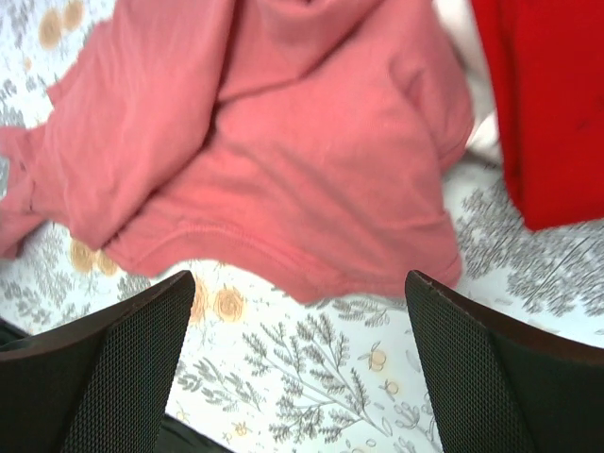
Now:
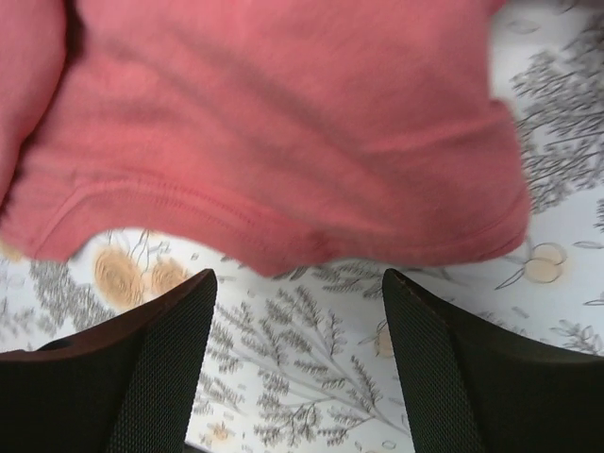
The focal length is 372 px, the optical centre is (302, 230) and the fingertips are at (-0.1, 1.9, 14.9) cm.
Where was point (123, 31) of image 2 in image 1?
[247, 142]
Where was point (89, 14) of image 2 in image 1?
[223, 127]
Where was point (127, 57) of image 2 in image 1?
[242, 154]
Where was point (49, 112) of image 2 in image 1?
[175, 176]
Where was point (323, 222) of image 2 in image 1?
[346, 266]
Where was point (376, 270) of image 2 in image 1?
[375, 306]
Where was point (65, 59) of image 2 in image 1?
[199, 148]
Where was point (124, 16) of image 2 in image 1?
[251, 135]
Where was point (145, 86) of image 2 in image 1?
[248, 172]
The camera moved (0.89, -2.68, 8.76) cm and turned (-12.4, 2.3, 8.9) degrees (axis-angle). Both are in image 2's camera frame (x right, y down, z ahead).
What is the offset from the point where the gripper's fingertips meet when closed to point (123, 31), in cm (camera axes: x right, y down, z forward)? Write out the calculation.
Match in image 1: (247, 142)
Lens distortion: small
Without the rotation = (247, 142) rotated by (12.4, -2.3, -8.9) degrees = (206, 62)
Shift in x = 206 − 123 = 83 px
Pixels from centre = 206 − 302 = -96 px
Depth = (focal length × move right − pixels from centre × move ahead) ÷ shift = (372 × 0.89 − (-96) × 8.76) ÷ 83 = (331.08 − (-840.96)) ÷ 83 = 1172.04 ÷ 83 = 14.1 cm
Right of the camera ≈ -6.9 cm
Down from the camera ≈ -7.7 cm
Offset = (right, down, depth) − fingertips = (-6.9, -7.7, 14.1) − (-0.1, 1.9, 14.9) = (-6.8, -9.6, -0.8) cm
If I closed now, would that point be between the fingertips? no
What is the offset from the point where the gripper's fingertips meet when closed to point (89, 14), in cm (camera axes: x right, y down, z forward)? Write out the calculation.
Match in image 1: (223, 127)
Lens distortion: small
Without the rotation = (223, 127) rotated by (12.4, -2.3, -8.9) degrees = (177, 49)
Shift in x = 177 − 89 = 88 px
Pixels from centre = 177 − 302 = -125 px
Depth = (focal length × move right − pixels from centre × move ahead) ÷ shift = (372 × 0.89 − (-125) × 8.76) ÷ 88 = (331.08 − (-1095)) ÷ 88 = 1426.08 ÷ 88 = 16.2 cm
Right of the camera ≈ -9.4 cm
Down from the camera ≈ -9.6 cm
Offset = (right, down, depth) − fingertips = (-9.4, -9.6, 16.2) − (-0.1, 1.9, 14.9) = (-9.3, -11.5, 1.3) cm
If I closed now, would that point be between the fingertips? no
